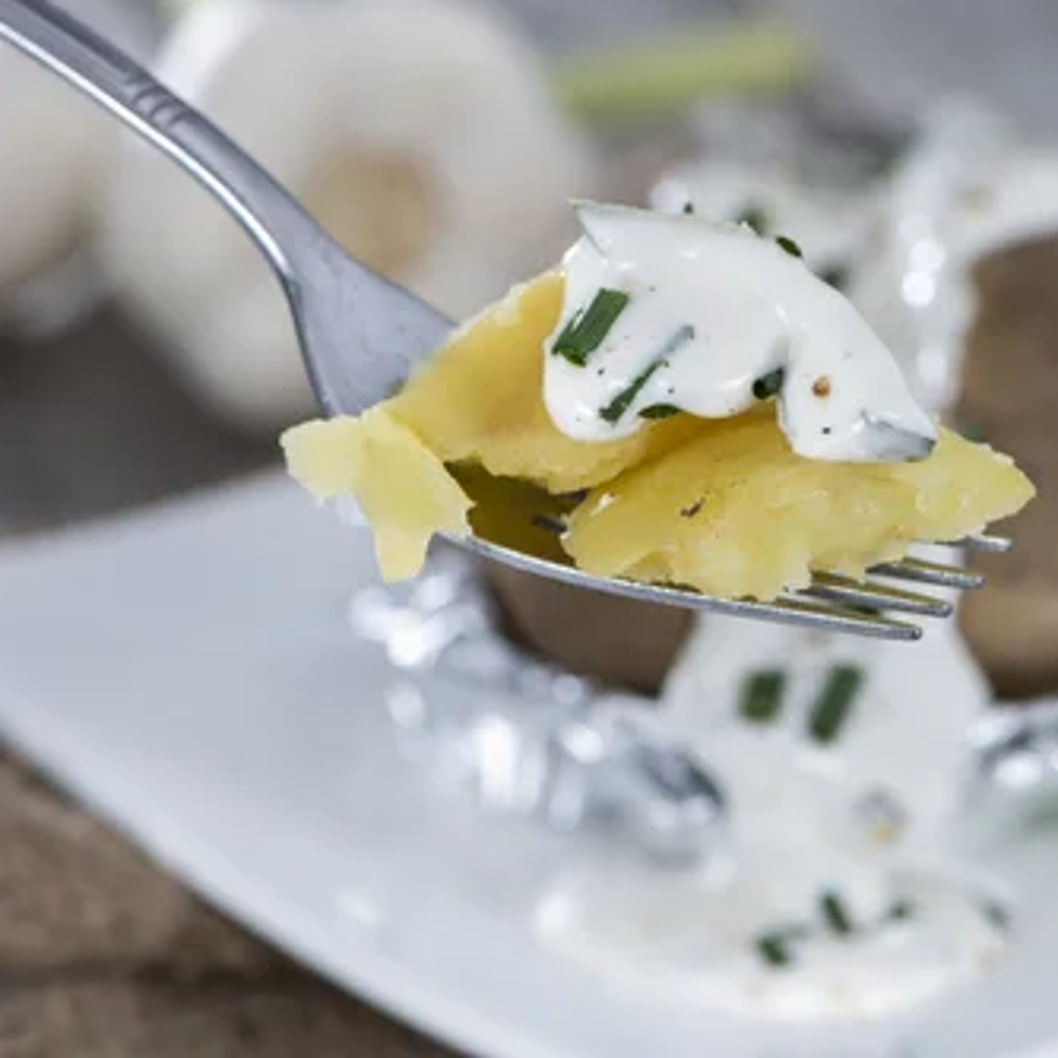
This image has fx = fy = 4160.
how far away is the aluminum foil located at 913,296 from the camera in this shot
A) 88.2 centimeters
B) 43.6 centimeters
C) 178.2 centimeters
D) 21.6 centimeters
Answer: B)
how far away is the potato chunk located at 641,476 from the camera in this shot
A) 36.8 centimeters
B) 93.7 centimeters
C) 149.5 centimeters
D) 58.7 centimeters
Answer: A)
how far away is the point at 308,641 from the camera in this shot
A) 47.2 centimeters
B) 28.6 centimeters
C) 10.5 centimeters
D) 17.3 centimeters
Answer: A)
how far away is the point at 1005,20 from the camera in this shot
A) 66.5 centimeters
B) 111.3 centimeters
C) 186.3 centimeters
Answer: A)
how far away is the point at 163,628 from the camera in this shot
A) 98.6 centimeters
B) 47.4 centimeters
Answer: B)
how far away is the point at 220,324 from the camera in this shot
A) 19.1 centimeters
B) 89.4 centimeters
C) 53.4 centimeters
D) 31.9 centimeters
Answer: C)
